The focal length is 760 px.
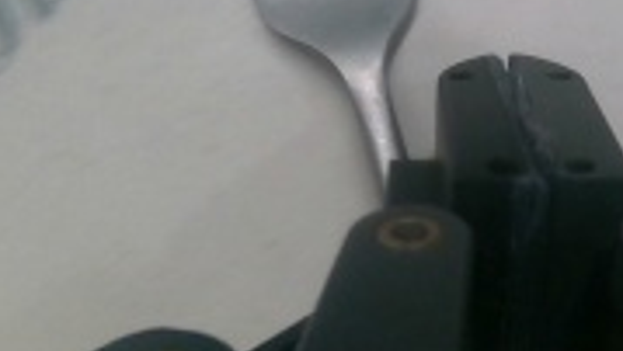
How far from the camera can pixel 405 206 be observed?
0.272 feet

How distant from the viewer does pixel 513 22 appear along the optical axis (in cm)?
11.0

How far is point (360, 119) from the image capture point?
0.110 m

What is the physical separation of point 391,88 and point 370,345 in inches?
2.14

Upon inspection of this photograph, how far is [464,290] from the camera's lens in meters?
0.069

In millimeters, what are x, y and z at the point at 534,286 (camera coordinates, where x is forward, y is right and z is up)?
(82, 25, -13)

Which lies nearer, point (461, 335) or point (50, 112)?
point (461, 335)

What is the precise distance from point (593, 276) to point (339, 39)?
0.169ft

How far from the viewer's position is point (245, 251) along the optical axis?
4.30 inches

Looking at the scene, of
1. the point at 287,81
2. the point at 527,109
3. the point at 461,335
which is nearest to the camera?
the point at 461,335

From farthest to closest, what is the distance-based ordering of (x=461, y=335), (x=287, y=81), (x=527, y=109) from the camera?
(x=287, y=81) > (x=527, y=109) > (x=461, y=335)

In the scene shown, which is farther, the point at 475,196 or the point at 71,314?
the point at 71,314

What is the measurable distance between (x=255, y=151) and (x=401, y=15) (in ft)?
0.095

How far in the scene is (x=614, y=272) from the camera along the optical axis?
7.7 cm

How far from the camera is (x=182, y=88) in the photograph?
113 mm

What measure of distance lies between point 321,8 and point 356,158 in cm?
2.2

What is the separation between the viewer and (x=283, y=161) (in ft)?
0.363

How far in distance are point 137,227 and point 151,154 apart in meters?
0.010

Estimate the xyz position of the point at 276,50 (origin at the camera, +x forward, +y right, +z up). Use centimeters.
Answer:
(11.3, -0.4, 1.8)

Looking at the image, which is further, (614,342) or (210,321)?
(210,321)

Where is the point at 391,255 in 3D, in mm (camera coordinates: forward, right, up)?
(75, 8, -8)

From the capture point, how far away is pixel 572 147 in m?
0.082
